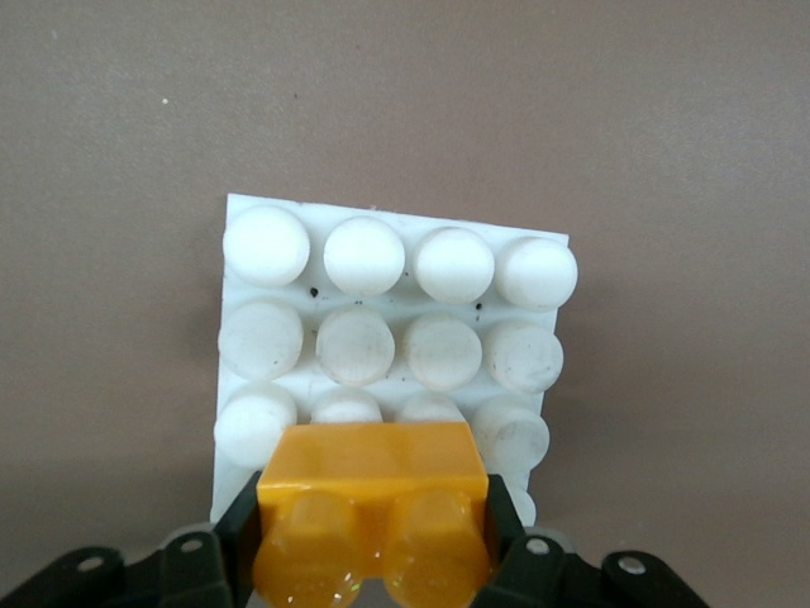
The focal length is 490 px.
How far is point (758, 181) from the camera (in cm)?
20.8
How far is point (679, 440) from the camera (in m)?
0.23
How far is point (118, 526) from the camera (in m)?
0.19
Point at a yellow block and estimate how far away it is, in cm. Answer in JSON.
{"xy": [361, 500], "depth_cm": 13.1}
